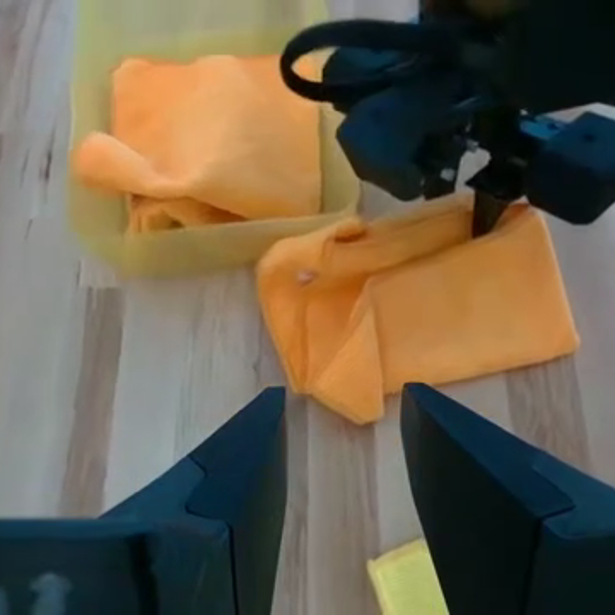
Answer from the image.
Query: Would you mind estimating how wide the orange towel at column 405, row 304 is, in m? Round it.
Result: 0.11 meters.
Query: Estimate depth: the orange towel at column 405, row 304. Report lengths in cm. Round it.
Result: 36 centimeters.
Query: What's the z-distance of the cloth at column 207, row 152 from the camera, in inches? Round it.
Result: 15 inches.
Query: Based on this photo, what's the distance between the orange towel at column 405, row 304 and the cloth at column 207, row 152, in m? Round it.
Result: 0.17 meters.
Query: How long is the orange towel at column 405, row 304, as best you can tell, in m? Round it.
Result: 0.19 meters.
